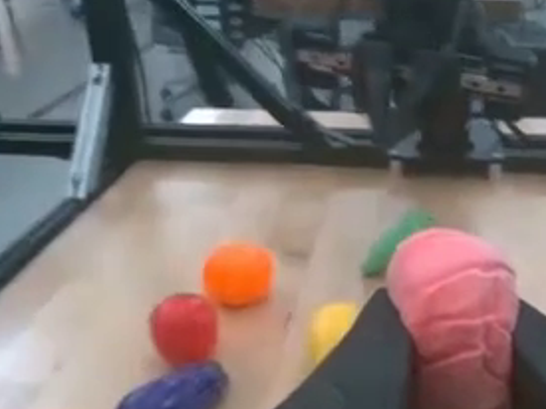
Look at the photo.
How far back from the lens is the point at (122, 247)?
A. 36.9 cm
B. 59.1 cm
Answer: B.
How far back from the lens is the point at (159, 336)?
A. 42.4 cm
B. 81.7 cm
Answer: A.
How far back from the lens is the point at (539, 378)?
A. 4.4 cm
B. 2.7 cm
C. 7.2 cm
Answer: C.
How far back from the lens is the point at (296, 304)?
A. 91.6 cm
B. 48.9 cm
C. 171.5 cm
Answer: B.
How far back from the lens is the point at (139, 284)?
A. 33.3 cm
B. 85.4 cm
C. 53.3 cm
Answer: C.
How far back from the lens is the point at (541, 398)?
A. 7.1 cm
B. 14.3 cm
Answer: A.
